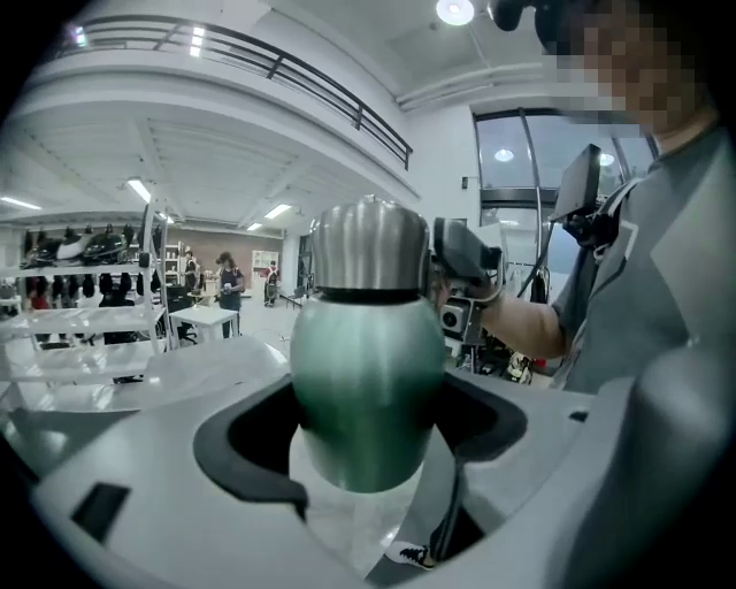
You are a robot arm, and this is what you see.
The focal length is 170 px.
Operator: In terms of distance to the camera, which is greater: the point at (361, 275) or the point at (430, 197)?
Robot: the point at (430, 197)
Operator: Which of these is closer to the viewer: the cup at (366, 379) or the point at (414, 145)?
Robot: the cup at (366, 379)
Operator: What depth would a depth sensor at the camera report for the point at (403, 444)?
Robot: 3.5 inches
